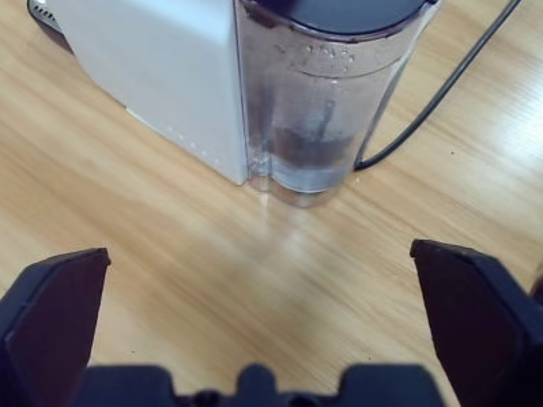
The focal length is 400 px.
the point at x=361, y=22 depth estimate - 17.8 cm
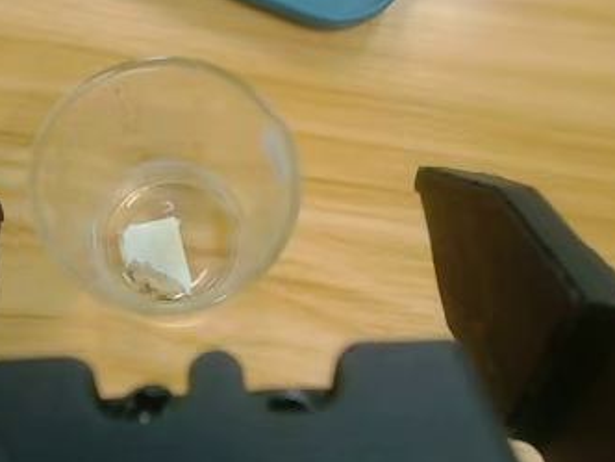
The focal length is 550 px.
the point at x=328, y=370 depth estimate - 22.4 cm
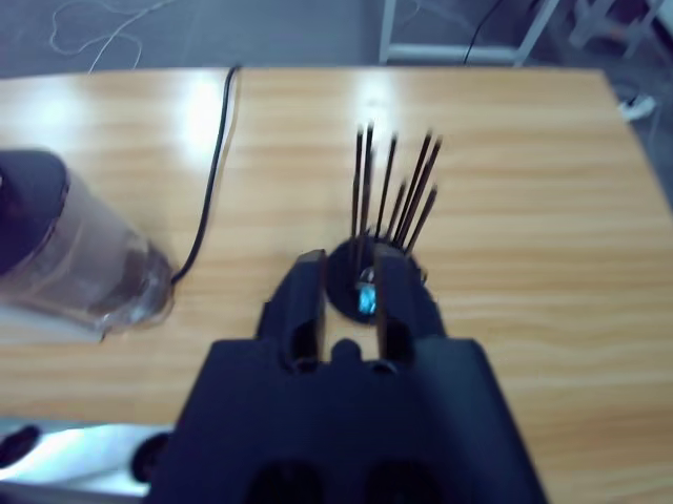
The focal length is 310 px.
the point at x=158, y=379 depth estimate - 31.0 cm
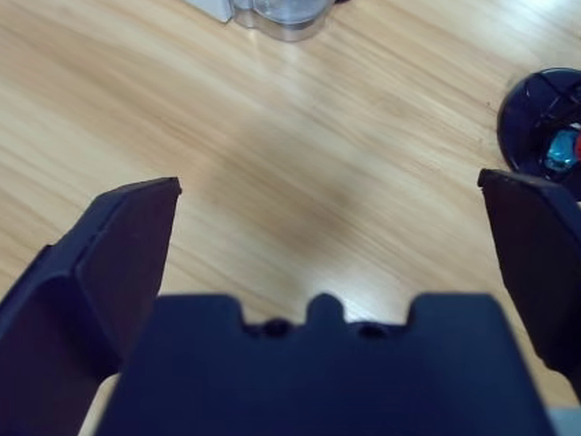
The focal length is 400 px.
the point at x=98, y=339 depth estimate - 8.6 cm
